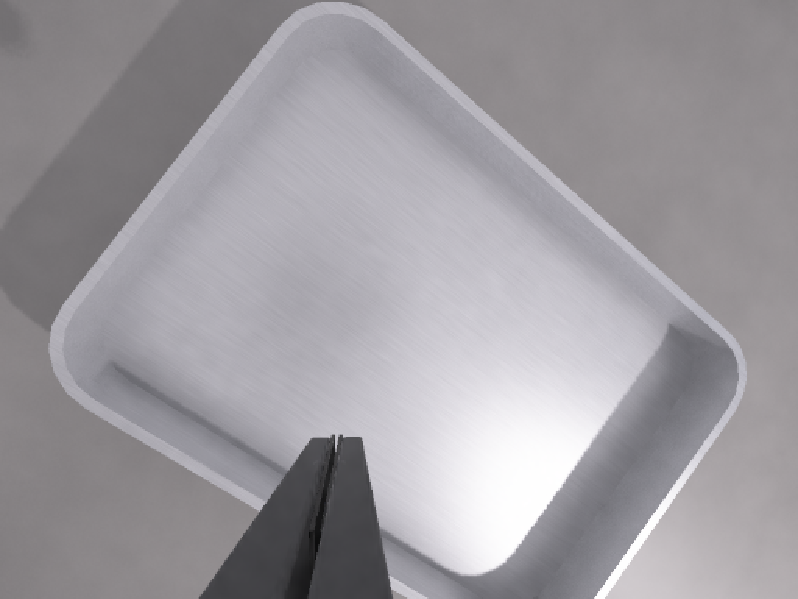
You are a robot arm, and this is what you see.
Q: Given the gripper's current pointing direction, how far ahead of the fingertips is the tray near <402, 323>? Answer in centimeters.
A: 10.7
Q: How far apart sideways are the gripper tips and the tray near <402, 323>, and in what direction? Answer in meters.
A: 0.022 right
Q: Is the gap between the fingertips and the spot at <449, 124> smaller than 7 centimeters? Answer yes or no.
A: no
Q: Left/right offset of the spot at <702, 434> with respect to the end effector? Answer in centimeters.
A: 18.0 right
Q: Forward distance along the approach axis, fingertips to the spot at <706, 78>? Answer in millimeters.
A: 139
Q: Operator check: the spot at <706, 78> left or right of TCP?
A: right
